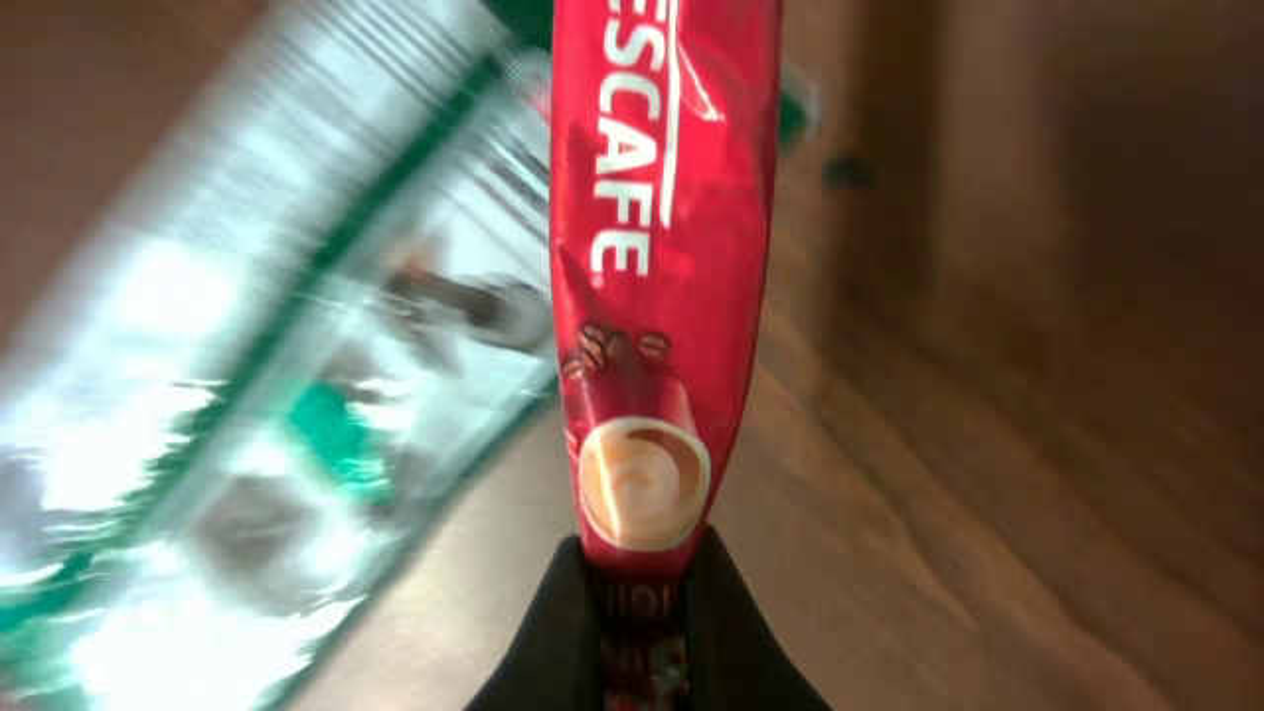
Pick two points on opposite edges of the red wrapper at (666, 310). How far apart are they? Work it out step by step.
Physical span ≈ 2.6 cm
Edges: (555, 310), (759, 310)
Span in pixels = 759 − 555 = 204 px
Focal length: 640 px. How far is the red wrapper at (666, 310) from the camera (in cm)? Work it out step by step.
Depth = focal length × physical span / span in pixels = 640 × 2.6 / 204 = 8.2 cm
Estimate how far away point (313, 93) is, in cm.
18.7
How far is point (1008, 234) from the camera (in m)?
0.179
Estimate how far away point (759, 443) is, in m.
0.187
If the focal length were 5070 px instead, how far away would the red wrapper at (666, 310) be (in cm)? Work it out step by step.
Depth = focal length × physical span / span in pixels = 5070 × 2.6 / 204 = 64.6 cm
